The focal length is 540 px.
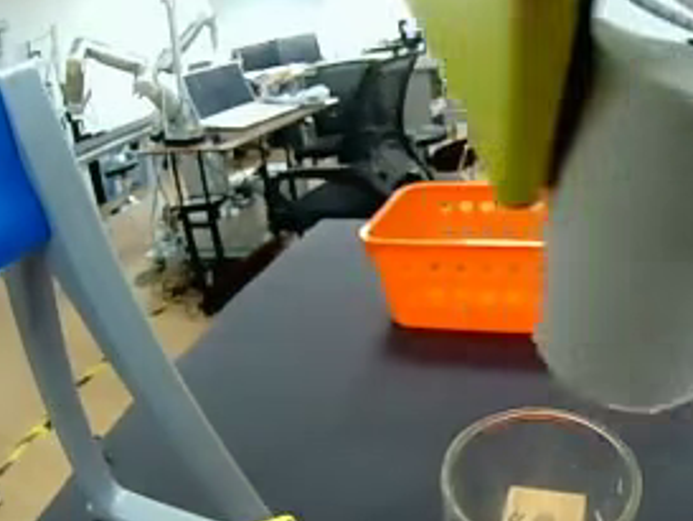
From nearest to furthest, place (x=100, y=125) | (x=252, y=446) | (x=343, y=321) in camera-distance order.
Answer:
(x=252, y=446) → (x=343, y=321) → (x=100, y=125)

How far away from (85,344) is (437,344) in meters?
2.278

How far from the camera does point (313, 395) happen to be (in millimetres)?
406

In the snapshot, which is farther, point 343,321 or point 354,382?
point 343,321

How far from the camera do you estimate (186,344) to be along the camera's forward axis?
208.9cm

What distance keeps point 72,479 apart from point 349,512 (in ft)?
0.746

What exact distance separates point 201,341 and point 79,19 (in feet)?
17.429

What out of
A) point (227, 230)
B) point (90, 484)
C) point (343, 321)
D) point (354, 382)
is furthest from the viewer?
point (227, 230)

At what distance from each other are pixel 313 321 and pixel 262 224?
218.1 centimetres

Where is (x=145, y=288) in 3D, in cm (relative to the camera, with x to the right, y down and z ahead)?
(-106.8, 11.7, 270.9)

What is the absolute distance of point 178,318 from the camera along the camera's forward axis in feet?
7.583

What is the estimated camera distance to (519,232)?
0.520 metres

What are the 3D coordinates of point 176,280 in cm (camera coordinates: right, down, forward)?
(-89.0, 8.3, 270.8)

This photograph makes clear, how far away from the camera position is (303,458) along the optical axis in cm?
34.5

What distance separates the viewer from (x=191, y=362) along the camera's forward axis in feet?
1.574

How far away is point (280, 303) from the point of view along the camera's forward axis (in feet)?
1.819

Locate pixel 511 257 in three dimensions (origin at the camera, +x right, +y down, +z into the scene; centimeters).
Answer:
(12.4, -0.3, 39.3)

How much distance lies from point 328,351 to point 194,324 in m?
1.895

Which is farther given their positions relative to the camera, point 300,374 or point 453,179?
point 453,179

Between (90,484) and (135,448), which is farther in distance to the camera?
(135,448)

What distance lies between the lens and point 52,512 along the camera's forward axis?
32.7 cm

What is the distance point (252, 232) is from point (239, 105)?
62.0 cm

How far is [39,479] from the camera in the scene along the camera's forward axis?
4.878 ft
